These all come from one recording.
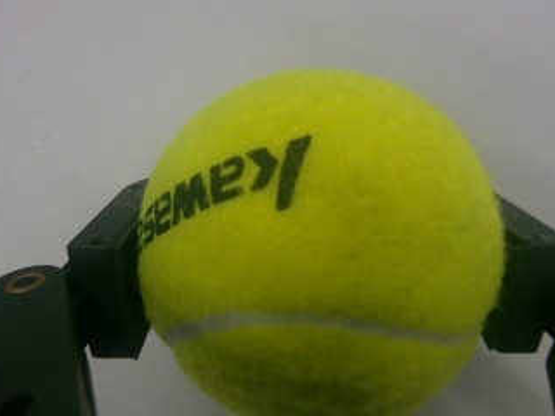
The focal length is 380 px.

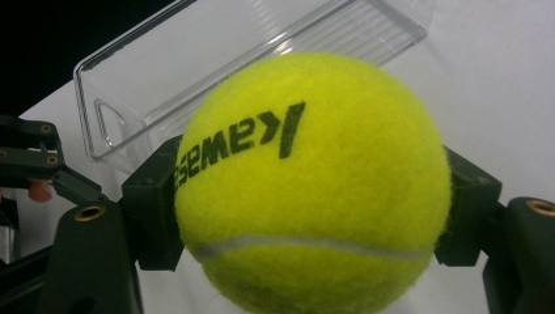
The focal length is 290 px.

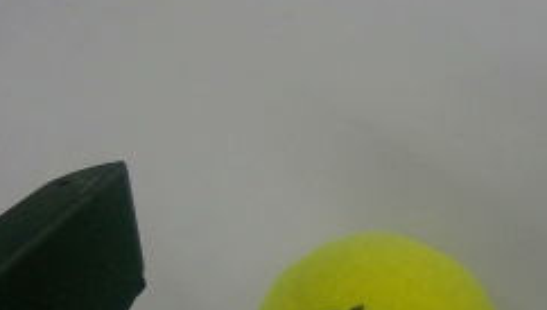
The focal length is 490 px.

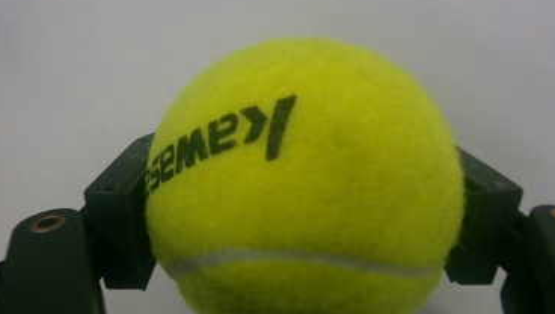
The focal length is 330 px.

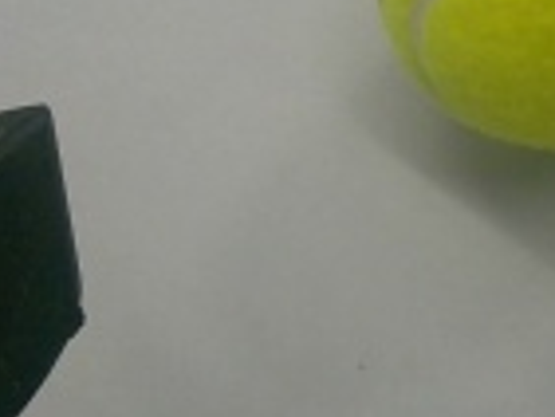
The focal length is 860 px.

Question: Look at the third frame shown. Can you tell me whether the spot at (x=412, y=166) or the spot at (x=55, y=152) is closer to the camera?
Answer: spot at (x=412, y=166)

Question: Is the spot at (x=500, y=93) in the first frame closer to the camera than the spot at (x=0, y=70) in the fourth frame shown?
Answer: yes

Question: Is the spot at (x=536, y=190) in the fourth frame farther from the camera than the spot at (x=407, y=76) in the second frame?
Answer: no

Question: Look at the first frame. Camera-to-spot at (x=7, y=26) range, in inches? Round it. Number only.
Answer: 7

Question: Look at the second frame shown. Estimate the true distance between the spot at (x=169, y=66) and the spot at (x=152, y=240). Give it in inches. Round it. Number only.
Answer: 8

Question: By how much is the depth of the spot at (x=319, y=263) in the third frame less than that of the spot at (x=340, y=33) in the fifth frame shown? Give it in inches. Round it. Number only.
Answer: 3

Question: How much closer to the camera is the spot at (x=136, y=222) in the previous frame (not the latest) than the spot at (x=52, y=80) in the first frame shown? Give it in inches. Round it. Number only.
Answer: 3

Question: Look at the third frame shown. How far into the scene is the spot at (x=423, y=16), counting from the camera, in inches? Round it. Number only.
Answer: 8

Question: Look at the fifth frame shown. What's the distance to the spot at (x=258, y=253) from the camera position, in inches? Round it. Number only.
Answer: 7

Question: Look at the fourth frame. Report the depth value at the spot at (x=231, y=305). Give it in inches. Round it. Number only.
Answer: 2

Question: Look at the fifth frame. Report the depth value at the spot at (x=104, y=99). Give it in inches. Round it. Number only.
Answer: 9

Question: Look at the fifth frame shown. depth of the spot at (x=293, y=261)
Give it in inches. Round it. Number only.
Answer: 7

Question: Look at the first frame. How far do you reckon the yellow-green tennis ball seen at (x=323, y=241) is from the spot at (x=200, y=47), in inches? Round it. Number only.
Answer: 5

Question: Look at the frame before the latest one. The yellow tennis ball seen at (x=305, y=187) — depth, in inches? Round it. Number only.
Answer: 2

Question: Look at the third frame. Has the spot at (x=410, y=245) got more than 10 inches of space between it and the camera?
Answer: no

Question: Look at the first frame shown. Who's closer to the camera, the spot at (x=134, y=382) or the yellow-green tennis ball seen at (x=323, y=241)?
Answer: yellow-green tennis ball seen at (x=323, y=241)

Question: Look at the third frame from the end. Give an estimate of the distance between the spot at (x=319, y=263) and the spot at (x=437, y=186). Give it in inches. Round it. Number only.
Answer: 3

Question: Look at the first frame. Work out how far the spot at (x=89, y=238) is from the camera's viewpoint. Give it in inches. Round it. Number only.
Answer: 3

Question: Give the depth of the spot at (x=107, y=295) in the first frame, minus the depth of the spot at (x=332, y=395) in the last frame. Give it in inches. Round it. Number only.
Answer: -4

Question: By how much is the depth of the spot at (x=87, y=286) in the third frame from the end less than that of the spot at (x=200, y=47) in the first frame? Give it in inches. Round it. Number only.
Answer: 3

